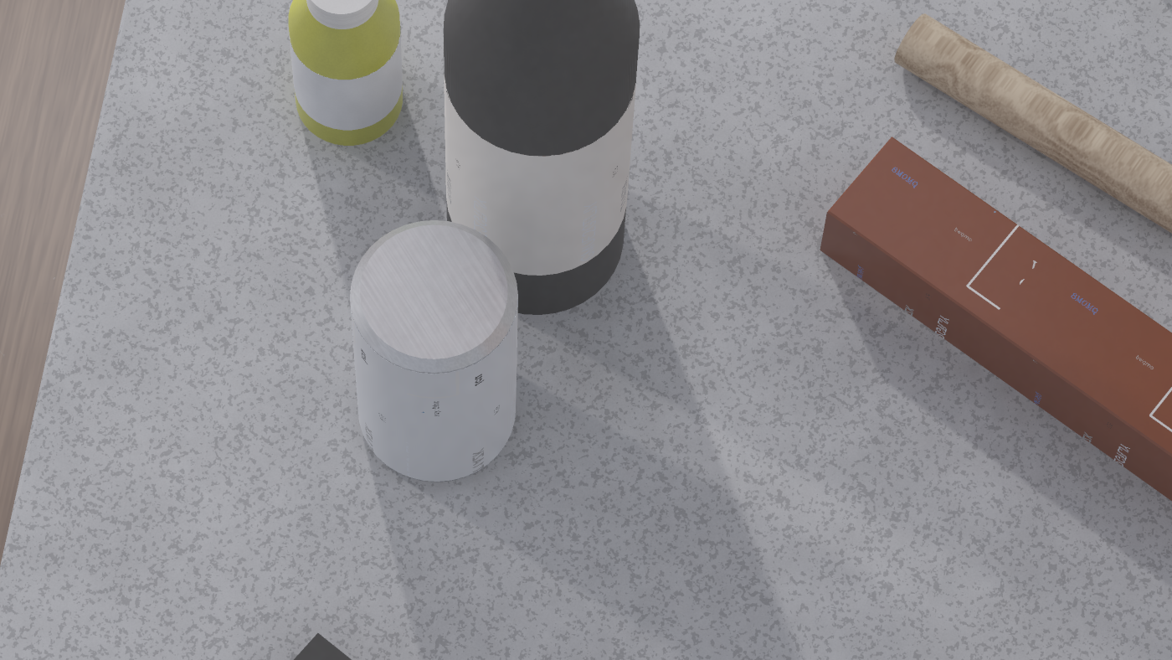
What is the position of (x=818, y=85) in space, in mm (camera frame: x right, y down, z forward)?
(102, -107, 1709)

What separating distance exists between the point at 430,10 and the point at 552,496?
0.775 feet

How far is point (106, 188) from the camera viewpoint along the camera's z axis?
168.0 centimetres

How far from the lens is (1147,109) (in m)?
1.709

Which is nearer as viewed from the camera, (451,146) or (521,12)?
(521,12)

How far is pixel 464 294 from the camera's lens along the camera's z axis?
1.530 metres

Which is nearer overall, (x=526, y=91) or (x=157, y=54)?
(x=526, y=91)

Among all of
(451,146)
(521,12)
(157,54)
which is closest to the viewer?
(521,12)

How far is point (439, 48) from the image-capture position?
1712 mm

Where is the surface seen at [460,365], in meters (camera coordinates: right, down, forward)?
(-0.049, 0.014, 1.521)

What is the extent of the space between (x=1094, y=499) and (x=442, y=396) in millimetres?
288

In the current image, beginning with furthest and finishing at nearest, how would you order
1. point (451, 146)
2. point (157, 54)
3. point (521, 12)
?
point (157, 54), point (451, 146), point (521, 12)

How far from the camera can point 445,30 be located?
59.17 inches

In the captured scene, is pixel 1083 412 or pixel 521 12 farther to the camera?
pixel 1083 412

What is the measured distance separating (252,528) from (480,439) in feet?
0.343

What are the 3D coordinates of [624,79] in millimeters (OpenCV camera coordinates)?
(15, -97, 1503)

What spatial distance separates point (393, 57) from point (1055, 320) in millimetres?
299

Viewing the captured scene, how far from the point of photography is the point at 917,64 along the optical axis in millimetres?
1695

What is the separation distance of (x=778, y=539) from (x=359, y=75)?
0.261 meters

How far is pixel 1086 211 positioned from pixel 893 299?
0.096 meters

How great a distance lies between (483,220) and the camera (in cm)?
159.3

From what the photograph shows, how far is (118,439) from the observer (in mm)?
1633

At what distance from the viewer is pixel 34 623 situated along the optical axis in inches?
62.93
